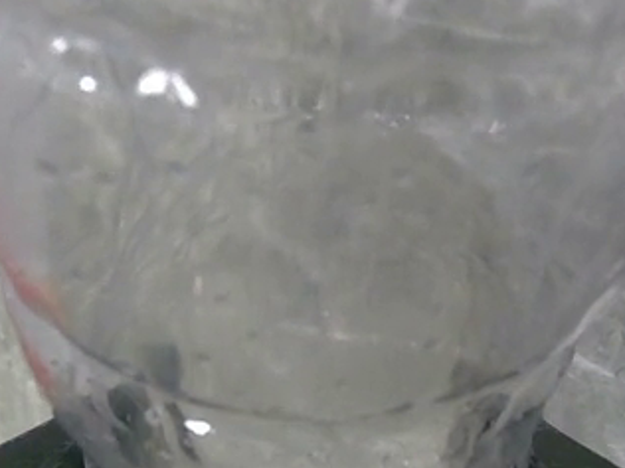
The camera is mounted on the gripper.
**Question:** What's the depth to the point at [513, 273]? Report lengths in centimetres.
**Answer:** 27.5 centimetres

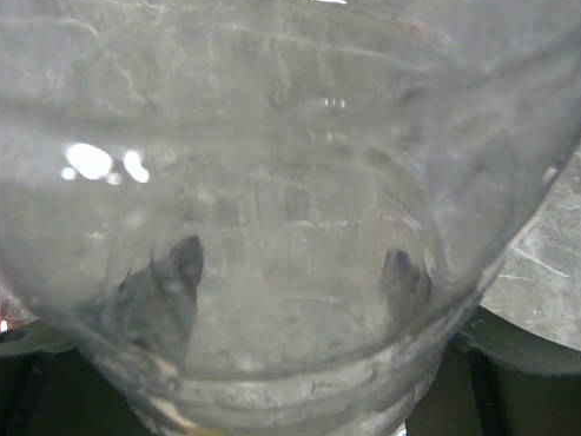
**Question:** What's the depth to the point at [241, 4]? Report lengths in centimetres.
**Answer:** 34.6 centimetres

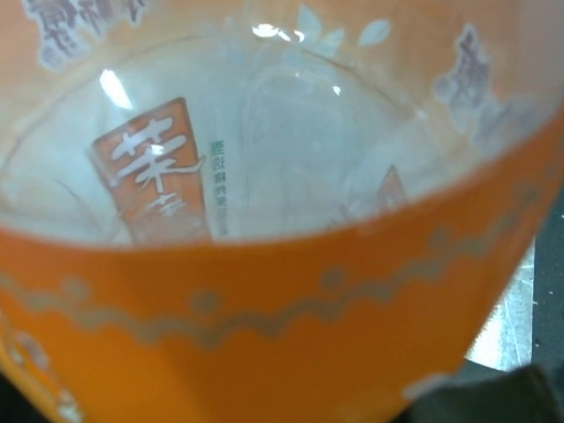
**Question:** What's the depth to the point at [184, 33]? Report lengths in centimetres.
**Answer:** 42.5 centimetres

